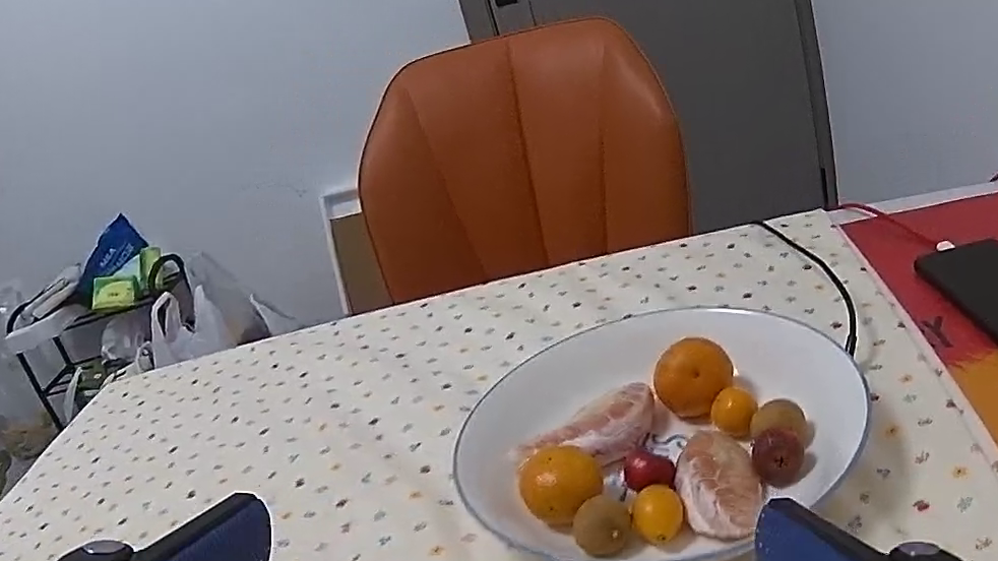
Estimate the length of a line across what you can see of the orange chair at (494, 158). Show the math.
Actual span ≈ 47.0 cm
Endpoints: (357, 191), (677, 116)
Apparent span = sqrt((677 - 357)^2 + (191 - 116)^2) = 329 px
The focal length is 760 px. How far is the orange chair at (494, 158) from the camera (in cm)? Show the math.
Distance from the camera = focal length * actual span / apparent span = 760 * 47.0 / 329 = 108.6 cm
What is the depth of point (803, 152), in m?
1.967
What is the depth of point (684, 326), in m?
0.443
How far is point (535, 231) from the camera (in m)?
1.149
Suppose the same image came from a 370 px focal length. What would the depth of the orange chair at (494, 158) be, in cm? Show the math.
Distance from the camera = focal length * actual span / apparent span = 370 * 47.0 / 329 = 52.9 cm
